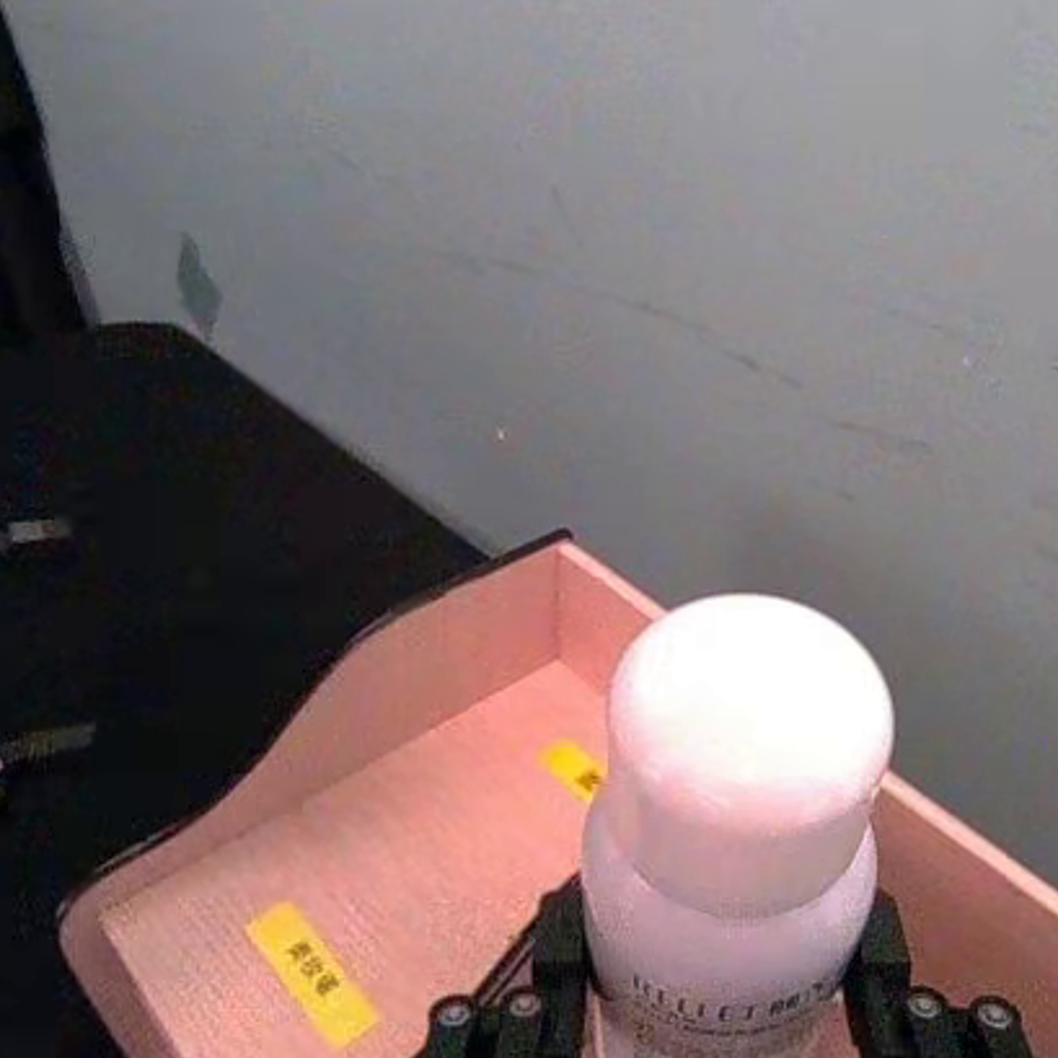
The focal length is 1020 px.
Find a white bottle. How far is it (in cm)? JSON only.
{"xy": [730, 852], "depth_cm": 11.7}
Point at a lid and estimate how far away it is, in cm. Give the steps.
Location: (754, 710)
Opposite edges: (739, 915), (757, 595)
Apparent span = √((757 − 739)² + (915 − 595)²) = 321 px
True span ≈ 4.0 cm
Distance from the camera = focal length × true span ÷ apparent span = 1020 × 4.0 ÷ 321 = 12.7 cm
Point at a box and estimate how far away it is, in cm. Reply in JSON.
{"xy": [265, 950], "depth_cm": 28.7}
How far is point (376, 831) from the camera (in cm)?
32.1
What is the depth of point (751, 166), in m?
0.339
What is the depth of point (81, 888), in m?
0.287
